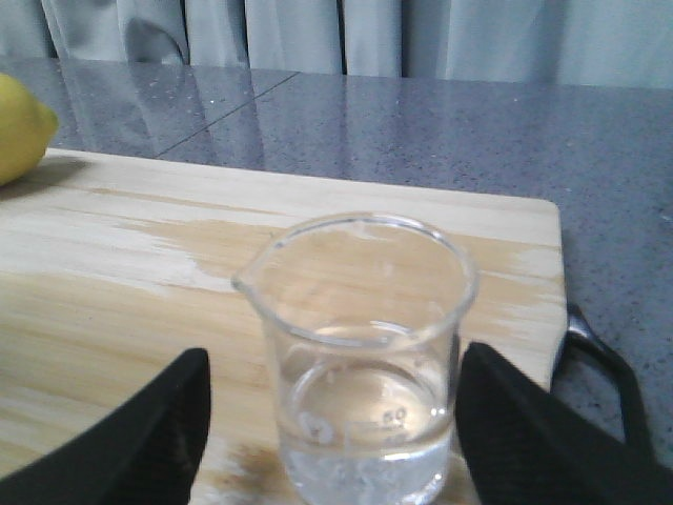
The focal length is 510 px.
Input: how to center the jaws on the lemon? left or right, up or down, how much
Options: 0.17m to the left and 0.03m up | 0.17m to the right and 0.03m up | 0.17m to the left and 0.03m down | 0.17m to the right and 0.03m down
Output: 0.17m to the left and 0.03m up
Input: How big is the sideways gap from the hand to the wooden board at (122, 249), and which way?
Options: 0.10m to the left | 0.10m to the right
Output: 0.10m to the left
